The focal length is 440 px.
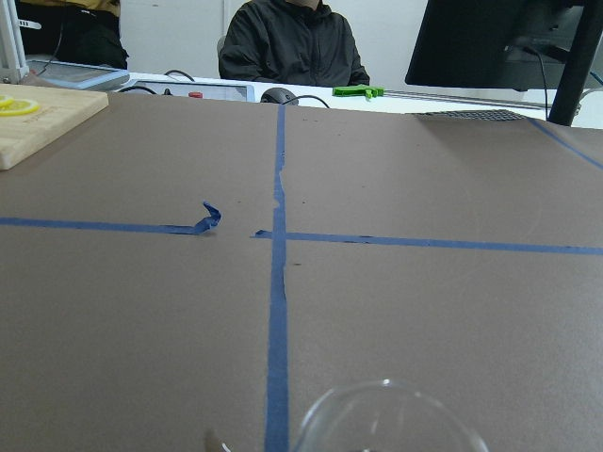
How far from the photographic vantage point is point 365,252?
31.4 centimetres

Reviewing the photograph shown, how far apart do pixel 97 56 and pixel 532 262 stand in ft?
4.72

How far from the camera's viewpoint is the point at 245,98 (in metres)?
0.99

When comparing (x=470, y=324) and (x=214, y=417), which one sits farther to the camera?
(x=470, y=324)

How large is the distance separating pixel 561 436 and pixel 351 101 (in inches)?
42.89

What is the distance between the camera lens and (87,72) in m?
1.08

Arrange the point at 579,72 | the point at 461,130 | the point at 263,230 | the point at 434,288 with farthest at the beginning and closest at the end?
the point at 579,72, the point at 461,130, the point at 263,230, the point at 434,288

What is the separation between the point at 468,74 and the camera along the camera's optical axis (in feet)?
2.47

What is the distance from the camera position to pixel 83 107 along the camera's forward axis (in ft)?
1.68

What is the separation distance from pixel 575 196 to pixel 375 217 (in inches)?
9.40

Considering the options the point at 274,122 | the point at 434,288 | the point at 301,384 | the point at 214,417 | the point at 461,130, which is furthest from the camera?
the point at 461,130

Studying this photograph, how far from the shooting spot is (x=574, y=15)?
2.481ft

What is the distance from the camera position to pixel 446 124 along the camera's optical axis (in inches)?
26.03

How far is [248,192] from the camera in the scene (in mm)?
387

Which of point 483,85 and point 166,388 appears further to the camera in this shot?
point 483,85

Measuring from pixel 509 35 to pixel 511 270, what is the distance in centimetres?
59.1

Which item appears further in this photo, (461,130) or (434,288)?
(461,130)

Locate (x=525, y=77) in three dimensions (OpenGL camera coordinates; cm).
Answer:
(41.1, 27.2, -80.4)

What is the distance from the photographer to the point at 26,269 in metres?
0.26

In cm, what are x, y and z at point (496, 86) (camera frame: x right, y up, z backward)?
(35.0, 25.1, -78.9)

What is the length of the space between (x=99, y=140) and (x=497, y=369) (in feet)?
1.42

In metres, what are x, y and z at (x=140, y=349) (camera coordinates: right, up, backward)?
(-0.080, -0.062, -0.215)

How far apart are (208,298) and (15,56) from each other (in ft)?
1.82
